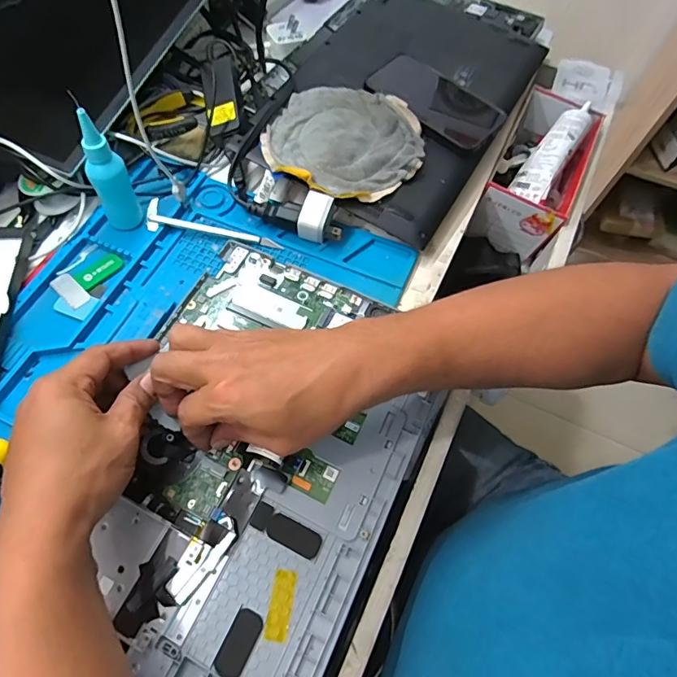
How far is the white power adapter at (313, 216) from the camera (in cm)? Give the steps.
Endpoints: (320, 192), (307, 240)
Physical span ≈ 4.9 cm
Apparent span = √((320 − 307)² + (240 − 192)²) = 50 px
Focal length ≈ 470 px
Distance from the camera = focal length × physical span ÷ apparent span = 470 × 4.9 ÷ 50 = 46.1 cm
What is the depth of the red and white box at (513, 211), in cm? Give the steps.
Endpoints: (573, 103), (498, 252)
Physical span ≈ 20.0 cm
Apparent span = √((573 − 498)² + (252 − 103)²) = 167 px
Distance from the camera = focal length × physical span ÷ apparent span = 470 × 20.0 ÷ 167 = 56.3 cm
